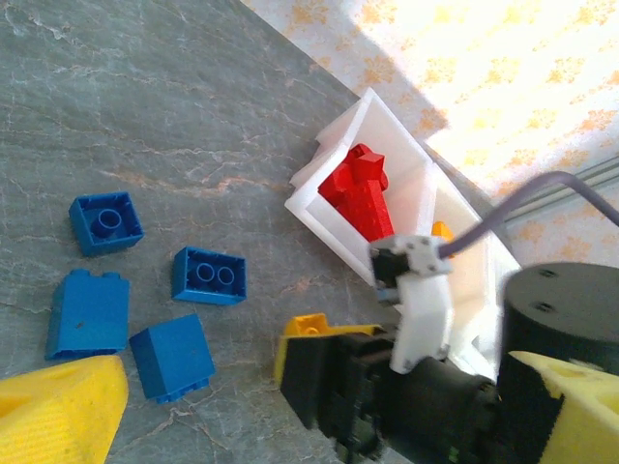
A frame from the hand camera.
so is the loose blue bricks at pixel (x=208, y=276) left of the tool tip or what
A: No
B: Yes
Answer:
B
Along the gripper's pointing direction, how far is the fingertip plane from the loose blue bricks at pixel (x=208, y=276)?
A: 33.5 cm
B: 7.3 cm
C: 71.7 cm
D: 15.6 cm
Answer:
D
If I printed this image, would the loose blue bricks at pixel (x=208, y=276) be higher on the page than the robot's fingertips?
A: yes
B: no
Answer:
A
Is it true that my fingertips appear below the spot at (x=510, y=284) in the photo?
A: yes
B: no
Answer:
A
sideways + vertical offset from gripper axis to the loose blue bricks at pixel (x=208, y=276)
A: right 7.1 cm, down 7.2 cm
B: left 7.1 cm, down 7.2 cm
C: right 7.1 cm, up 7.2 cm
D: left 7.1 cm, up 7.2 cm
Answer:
B
